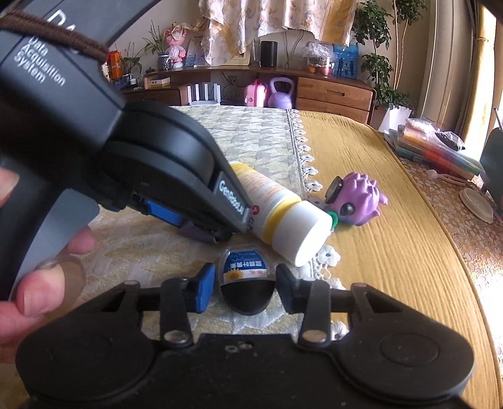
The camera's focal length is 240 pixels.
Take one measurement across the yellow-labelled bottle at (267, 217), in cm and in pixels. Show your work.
True size ≈ 4.3 cm
Opposite edges: (256, 235), (286, 188)
Size in the image = √((286 − 256)² + (235 − 188)²) = 56 px
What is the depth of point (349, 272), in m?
0.172
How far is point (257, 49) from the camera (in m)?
1.448
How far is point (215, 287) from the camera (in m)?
0.161
